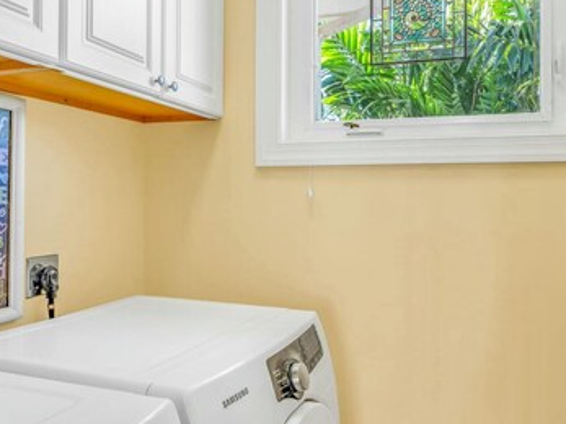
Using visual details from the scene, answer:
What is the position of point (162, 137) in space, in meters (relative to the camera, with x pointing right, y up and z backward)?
(-0.42, 0.26, -1.86)

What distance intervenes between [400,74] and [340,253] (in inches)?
23.7

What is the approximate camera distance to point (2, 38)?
942mm

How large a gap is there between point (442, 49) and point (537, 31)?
269 mm

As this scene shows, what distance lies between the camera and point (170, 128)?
6.06 ft

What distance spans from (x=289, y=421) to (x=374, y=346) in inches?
23.7

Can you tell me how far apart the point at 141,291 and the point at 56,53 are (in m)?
1.01

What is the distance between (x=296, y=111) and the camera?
1.75m

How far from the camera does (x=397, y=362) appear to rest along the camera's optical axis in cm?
160

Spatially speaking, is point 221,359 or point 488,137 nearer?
point 221,359

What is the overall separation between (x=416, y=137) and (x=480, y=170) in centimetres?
21

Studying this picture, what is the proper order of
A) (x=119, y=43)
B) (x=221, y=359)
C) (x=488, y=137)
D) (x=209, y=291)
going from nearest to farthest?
(x=221, y=359)
(x=119, y=43)
(x=488, y=137)
(x=209, y=291)

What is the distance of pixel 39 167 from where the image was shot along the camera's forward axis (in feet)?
4.77

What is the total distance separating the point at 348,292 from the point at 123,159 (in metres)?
0.86

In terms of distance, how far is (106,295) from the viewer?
1.71 metres

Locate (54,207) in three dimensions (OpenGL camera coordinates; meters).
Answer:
(-0.64, 0.01, -1.51)

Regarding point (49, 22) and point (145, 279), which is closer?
point (49, 22)

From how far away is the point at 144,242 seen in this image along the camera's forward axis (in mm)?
1893

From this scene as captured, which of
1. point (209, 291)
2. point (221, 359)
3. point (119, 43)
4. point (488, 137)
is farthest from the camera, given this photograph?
point (209, 291)

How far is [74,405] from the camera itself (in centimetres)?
78

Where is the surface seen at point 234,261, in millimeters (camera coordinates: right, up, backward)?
(-162, -164, -1774)

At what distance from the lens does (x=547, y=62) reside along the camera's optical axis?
4.95ft
